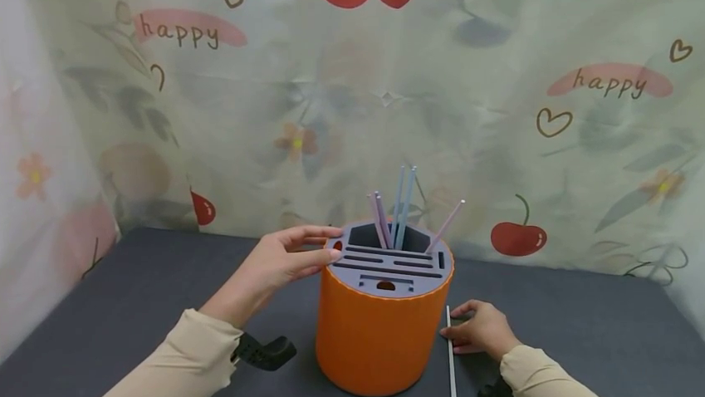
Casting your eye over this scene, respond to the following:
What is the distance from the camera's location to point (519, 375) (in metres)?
0.440

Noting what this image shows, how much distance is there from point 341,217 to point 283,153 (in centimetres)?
16.4

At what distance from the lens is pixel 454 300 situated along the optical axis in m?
0.693

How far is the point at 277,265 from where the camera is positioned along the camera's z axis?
1.378 feet

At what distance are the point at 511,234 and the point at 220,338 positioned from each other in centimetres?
56.1

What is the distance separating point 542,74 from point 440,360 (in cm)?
47.2

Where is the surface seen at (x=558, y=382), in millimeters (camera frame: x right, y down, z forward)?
(218, 216, 411)

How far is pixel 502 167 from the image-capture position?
66.8 centimetres

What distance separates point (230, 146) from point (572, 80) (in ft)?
1.724

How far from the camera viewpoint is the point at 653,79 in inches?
22.14

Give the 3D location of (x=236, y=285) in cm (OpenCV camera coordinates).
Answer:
(-11.2, 9.4, 40.3)

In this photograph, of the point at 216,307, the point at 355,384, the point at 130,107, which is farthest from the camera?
the point at 130,107

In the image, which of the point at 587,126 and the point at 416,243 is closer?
the point at 416,243

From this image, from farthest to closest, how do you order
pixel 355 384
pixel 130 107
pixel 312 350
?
1. pixel 130 107
2. pixel 312 350
3. pixel 355 384

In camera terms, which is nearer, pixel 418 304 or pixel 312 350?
pixel 418 304

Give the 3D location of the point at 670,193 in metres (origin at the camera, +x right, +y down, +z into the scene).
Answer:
(0.532, -0.011, 0.660)

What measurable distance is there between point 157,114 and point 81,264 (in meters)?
0.294

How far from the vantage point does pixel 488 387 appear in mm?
505

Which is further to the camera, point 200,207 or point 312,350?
point 200,207

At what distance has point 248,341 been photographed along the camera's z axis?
15.73 inches

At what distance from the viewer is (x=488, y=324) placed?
525 millimetres

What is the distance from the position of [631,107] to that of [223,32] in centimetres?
58.7

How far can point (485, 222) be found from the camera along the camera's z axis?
0.737 meters
